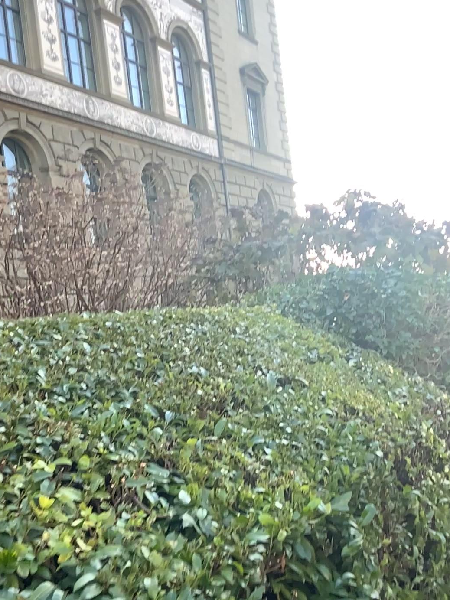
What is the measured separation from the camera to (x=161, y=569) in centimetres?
148

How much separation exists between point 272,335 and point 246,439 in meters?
1.38

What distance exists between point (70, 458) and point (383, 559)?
1.31 m

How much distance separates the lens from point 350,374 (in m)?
3.41

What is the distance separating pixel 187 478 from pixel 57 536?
49 cm

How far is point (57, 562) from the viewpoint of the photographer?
1463mm

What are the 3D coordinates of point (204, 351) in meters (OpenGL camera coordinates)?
(-0.10, -0.24, -3.19)

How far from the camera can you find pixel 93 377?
247 centimetres

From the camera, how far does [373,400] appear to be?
317cm

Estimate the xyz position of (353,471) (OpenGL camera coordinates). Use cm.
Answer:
(45, -60, -238)

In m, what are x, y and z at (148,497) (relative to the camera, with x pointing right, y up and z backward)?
(-0.20, -0.51, -1.77)

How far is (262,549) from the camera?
1828 mm

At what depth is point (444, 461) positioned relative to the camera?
333cm

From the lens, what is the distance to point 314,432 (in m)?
2.53

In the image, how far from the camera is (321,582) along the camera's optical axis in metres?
1.99

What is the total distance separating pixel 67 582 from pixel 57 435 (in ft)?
1.90
